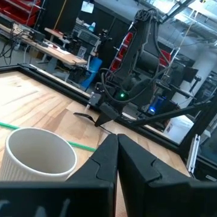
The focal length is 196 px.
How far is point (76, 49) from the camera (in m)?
2.733
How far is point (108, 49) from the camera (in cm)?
400.6
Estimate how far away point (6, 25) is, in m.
1.970
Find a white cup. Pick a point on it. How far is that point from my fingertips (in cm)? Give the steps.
Where the fingertips would meet: at (118, 144), depth ≈ 11.0 cm
White cup: at (41, 156), depth ≈ 26.0 cm
Ahead = object depth − fingertip depth = 26.0 − 11.0 = 15.0 cm
Right of the fingertips ≈ -8.8 cm
Down from the fingertips ≈ 4.2 cm
Straight-line distance = √(ahead² + right² + down²) = √(15.0² + (-8.8)² + 4.2²) = 17.9 cm
